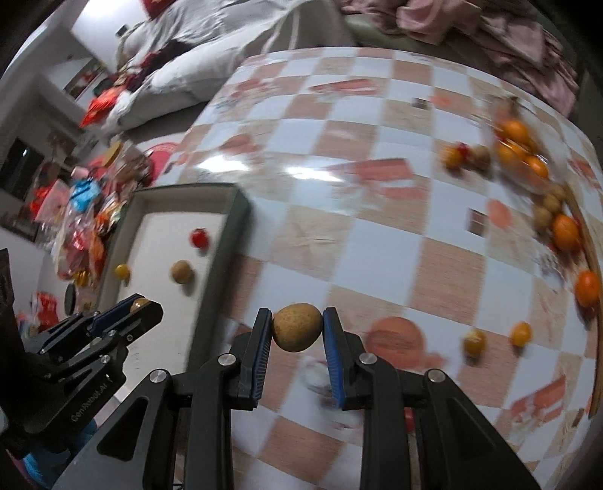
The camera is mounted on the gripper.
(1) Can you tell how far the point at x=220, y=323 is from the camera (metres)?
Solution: 0.215
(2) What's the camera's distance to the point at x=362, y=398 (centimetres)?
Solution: 6.1
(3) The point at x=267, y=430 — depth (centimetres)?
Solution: 16.9
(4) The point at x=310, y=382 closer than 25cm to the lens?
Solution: yes
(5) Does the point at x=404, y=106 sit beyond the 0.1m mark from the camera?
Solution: yes
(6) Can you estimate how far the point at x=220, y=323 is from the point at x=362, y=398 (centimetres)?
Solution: 18.2
